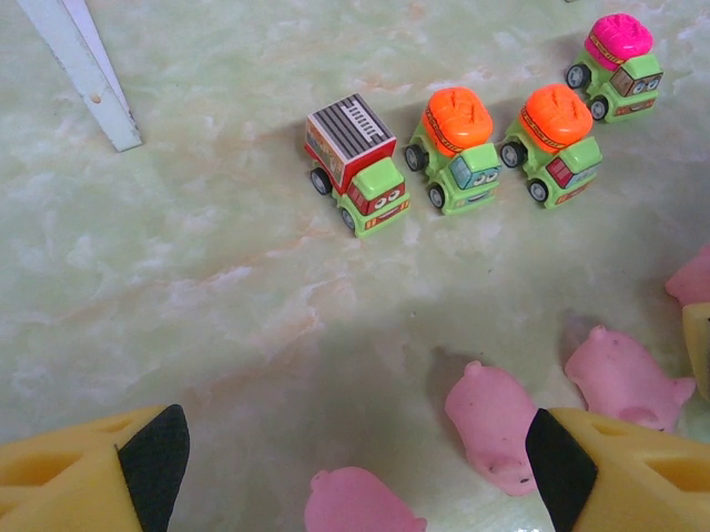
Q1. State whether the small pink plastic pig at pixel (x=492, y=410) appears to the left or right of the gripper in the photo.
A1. right

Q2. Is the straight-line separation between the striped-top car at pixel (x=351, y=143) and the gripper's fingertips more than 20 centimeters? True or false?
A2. false

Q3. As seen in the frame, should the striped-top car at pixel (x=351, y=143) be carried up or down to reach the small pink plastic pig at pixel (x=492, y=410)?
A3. down

